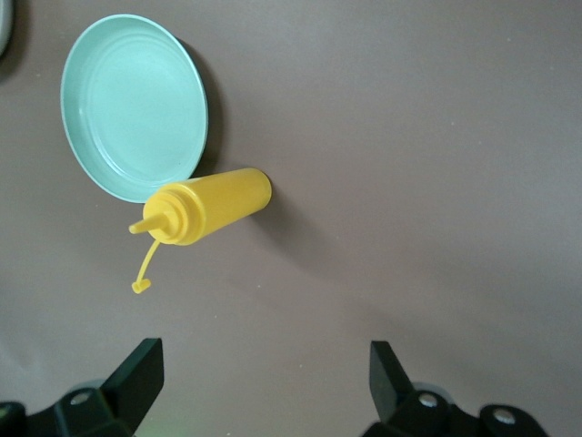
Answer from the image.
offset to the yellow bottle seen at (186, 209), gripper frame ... left: 6.2 cm / up: 5.7 cm / forward: 8.6 cm
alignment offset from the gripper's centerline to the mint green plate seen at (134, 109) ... left: 17.1 cm / up: 15.8 cm
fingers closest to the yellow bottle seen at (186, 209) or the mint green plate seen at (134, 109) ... yellow bottle
